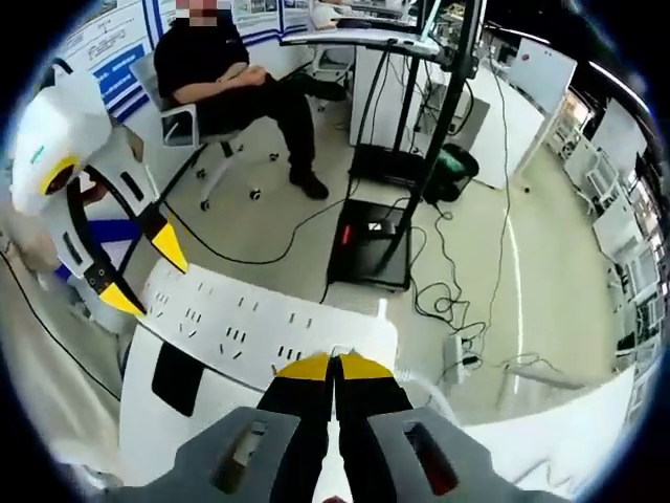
Question: How far is the spot at pixel (242, 260) beyond the strip at pixel (262, 327) as seen from the camera?
Answer: Compared with the strip at pixel (262, 327), the spot at pixel (242, 260) is farther from the lens by 34.7 inches.

Question: Let me check the distance from the spot at pixel (242, 260) to the strip at pixel (262, 327).
Answer: The distance of the spot at pixel (242, 260) from the strip at pixel (262, 327) is about 38.1 inches.

Question: What's the camera depth reading for the spot at pixel (252, 149)?
Answer: The estimated depth of the spot at pixel (252, 149) from the camera is 57.0 inches.

Question: Who's closer to the camera, the spot at pixel (262, 380) or the spot at pixel (396, 403)?
Answer: For the spot at pixel (262, 380) versus the spot at pixel (396, 403), closer to the camera is the spot at pixel (396, 403).

Question: please estimate depth for the spot at pixel (343, 296)
Answer: The camera sees the spot at pixel (343, 296) at a depth of 37.2 inches.

Question: Find the depth of the spot at pixel (471, 224).
Answer: From the lens, the spot at pixel (471, 224) is about 44.8 inches away.

Question: How far away from the viewer does the spot at pixel (400, 323) sit?
Answer: In camera coordinates, the spot at pixel (400, 323) has a depth of 34.6 inches.

Question: Estimate the distance that separates the spot at pixel (343, 296) and the spot at pixel (471, 224).
Answer: The segment joining the spot at pixel (343, 296) and the spot at pixel (471, 224) has a length of 34.9 inches.

